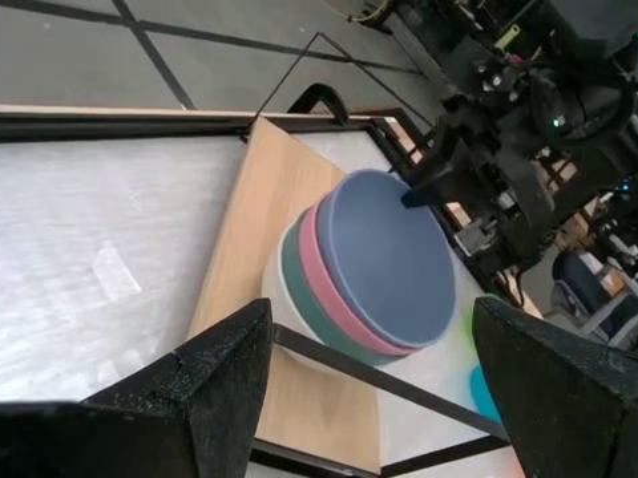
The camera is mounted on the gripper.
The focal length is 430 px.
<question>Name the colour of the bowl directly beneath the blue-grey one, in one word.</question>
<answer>Pink</answer>
<question>How far is the pink bowl seen at (311, 255) from where the picture was taken?</question>
<answer>The depth is 31.3 cm.</answer>
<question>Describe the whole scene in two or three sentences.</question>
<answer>Several round bowls in different colours sit on a light wooden board on a white tabletop. Black gripper fingers reach in from the bottom of the view, and a dark robot arm with cables is at the upper right. A grey tiled floor is visible beyond the table.</answer>
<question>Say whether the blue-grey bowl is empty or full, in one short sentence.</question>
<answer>The blue-grey bowl is empty.</answer>
<question>Quick one: the surface at (67, 144) or the surface at (291, 174), which is farther out from the camera?</question>
<answer>The farther one is the surface at (291, 174).</answer>
<question>Any idea how far the pink bowl seen at (311, 255) is from the surface at (237, 96)?</question>
<answer>199.9 cm</answer>
